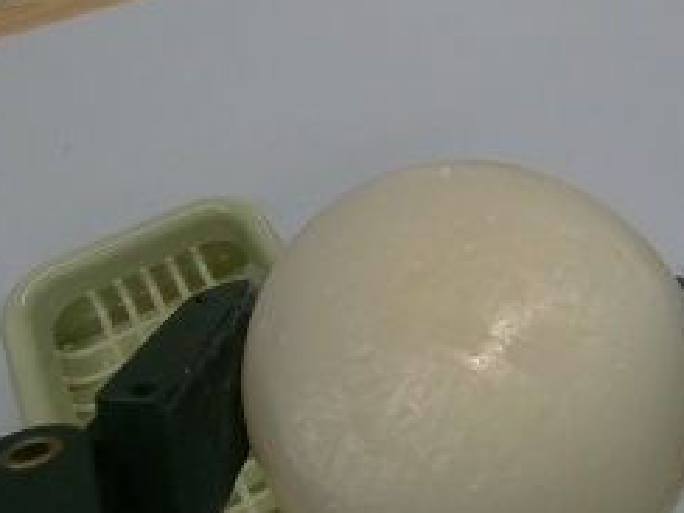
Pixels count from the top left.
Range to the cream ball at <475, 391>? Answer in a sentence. Seen from the camera, the cream ball at <475, 391> lies at a depth of 2.7 in.
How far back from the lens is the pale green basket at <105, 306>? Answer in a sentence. By my estimate, the pale green basket at <105, 306> is 8.2 in from the camera.
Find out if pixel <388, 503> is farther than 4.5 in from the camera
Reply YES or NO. NO.
